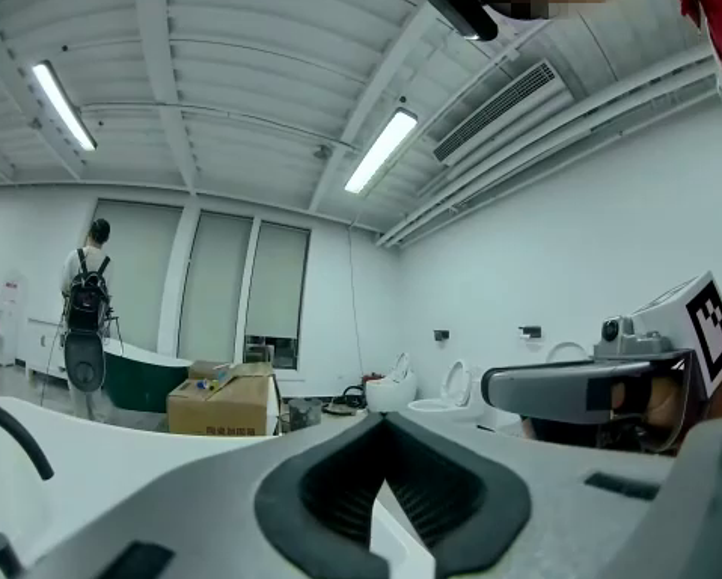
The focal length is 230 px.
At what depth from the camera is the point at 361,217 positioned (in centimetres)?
369.2

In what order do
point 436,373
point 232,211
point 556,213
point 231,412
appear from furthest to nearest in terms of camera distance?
point 232,211 → point 436,373 → point 556,213 → point 231,412

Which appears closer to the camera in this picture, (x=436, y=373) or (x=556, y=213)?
(x=556, y=213)

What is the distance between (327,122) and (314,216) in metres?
1.755

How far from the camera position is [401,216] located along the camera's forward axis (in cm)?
366.0

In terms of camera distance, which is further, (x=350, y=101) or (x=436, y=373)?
(x=436, y=373)

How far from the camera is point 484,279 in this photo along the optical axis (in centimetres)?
232.6

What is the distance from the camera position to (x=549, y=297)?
5.320 feet

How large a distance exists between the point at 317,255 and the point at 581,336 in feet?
11.223

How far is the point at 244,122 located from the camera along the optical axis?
6.496 ft

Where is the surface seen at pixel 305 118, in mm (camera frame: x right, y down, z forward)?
(-571, -1696, 1966)

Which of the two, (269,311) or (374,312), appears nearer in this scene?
(269,311)

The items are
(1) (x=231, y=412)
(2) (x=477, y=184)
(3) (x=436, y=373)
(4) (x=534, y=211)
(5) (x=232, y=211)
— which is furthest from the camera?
(5) (x=232, y=211)

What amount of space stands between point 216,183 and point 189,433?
10.236ft

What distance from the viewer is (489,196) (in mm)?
2313

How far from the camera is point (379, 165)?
83.42 inches

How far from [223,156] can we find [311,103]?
54.52 inches

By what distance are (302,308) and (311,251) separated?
0.910m

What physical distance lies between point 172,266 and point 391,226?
11.183 ft

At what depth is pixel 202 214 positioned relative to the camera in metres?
3.049

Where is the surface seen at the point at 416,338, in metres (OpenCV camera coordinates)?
(0.838, 0.739, 3.302)

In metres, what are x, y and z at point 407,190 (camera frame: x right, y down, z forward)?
(0.636, -1.388, 3.016)

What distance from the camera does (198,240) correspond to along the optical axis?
9.746ft
